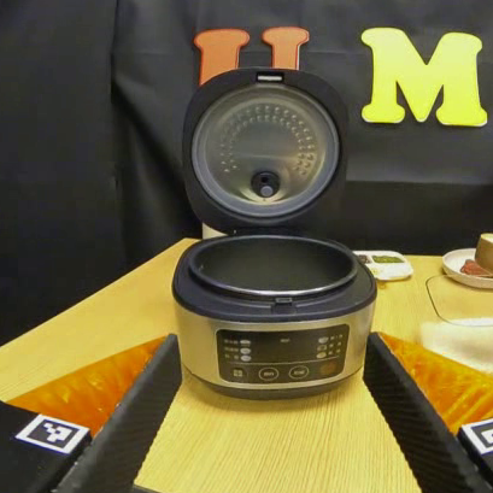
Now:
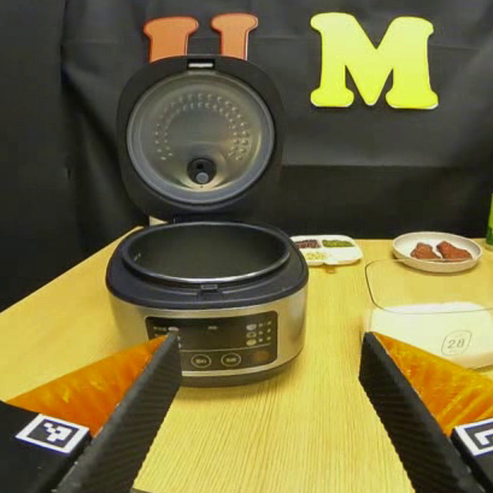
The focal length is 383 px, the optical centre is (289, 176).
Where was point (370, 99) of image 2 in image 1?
[421, 115]
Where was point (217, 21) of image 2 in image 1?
[268, 34]
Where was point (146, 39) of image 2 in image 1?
[197, 50]
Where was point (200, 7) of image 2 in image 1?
[251, 20]
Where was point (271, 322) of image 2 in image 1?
[342, 335]
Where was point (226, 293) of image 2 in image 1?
[298, 306]
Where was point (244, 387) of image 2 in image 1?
[304, 399]
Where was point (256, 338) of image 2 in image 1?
[326, 351]
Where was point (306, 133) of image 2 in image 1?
[358, 147]
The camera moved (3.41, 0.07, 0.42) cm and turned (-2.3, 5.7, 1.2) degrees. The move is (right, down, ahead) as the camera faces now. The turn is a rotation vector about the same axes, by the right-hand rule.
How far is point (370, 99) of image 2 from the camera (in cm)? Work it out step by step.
In image 1: (421, 115)
Lens distortion: too large to triangulate
Estimated depth ≈ 95.4 cm
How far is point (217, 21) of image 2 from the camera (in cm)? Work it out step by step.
In image 1: (268, 34)
Lens distortion: too large to triangulate
Estimated depth ≈ 91.9 cm
